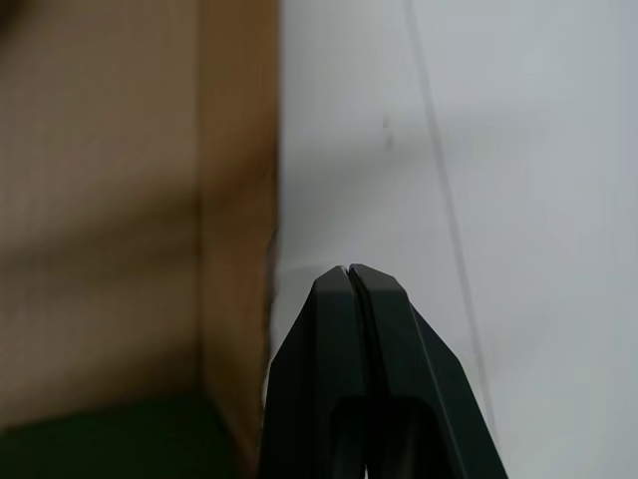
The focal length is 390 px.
Input: Compute the norm of the vector from the spot at 322,272 to the brown wall near 121,250.
a: 4.9 inches b: 2.4 inches c: 10.3 inches
Output: b
Input: which is nearer, the spot at 435,187 or the spot at 28,228
a: the spot at 28,228 b: the spot at 435,187
Output: a
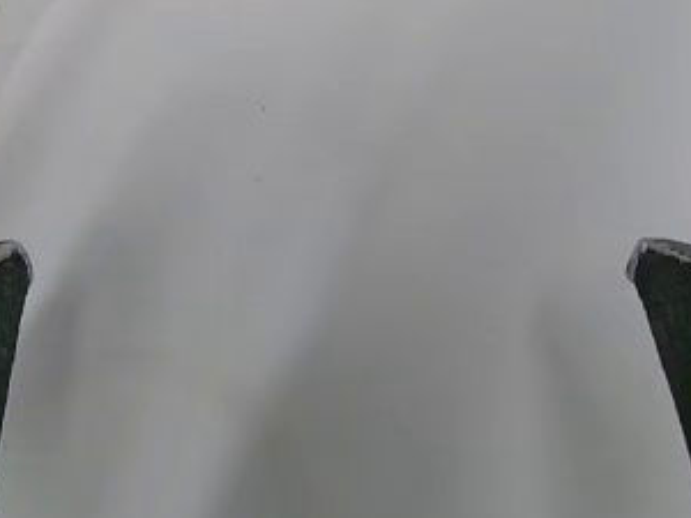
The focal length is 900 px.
Input: Compute the norm of the vector from the spot at 489,325 to the spot at 549,160.
a: 1.1 inches b: 2.1 inches
Output: a
